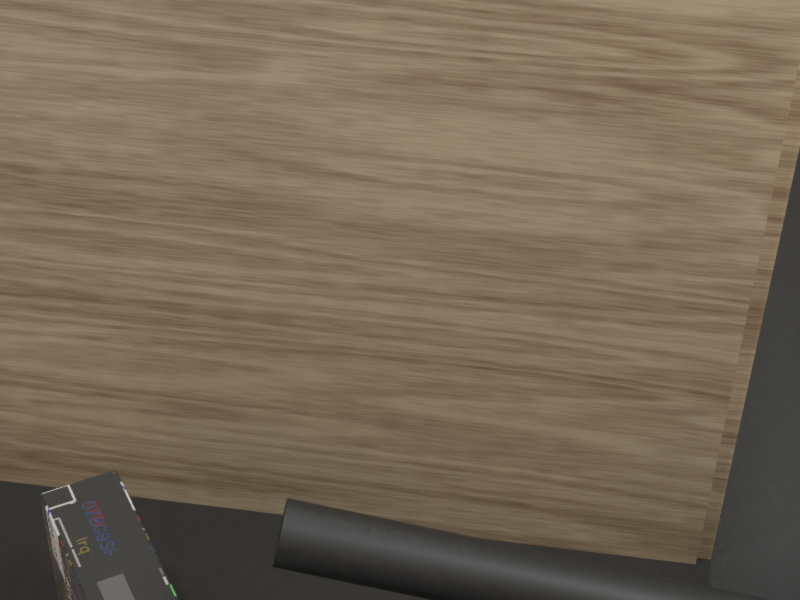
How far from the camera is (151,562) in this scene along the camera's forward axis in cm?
58.0

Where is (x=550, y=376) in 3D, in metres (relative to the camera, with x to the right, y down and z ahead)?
(0.054, 0.027, 0.617)

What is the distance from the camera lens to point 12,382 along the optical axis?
2.160 ft

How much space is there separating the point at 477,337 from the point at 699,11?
0.153m

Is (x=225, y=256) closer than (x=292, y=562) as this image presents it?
No

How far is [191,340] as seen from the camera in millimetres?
630

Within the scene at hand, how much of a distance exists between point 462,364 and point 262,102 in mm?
127

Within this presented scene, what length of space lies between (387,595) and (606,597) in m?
0.149

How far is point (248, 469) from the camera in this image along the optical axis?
0.672 metres

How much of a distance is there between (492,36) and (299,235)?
10.7 centimetres

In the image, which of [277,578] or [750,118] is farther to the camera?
[277,578]

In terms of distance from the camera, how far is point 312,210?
0.582m

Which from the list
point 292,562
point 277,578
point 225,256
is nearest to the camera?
point 292,562

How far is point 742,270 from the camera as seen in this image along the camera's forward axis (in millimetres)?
573

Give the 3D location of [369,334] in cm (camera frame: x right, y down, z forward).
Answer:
(-1.1, 1.2, 61.6)

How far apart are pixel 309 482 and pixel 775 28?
266mm

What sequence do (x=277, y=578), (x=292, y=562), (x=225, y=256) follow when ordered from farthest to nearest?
(x=277, y=578) > (x=225, y=256) > (x=292, y=562)

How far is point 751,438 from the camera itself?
28.49 inches

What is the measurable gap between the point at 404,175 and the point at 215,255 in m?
0.079

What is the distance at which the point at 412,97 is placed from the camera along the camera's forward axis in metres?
0.545

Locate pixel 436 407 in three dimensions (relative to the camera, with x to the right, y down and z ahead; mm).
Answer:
(13, 40, 635)

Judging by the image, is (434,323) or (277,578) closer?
(434,323)

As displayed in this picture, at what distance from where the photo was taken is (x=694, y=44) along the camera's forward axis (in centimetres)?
51.8
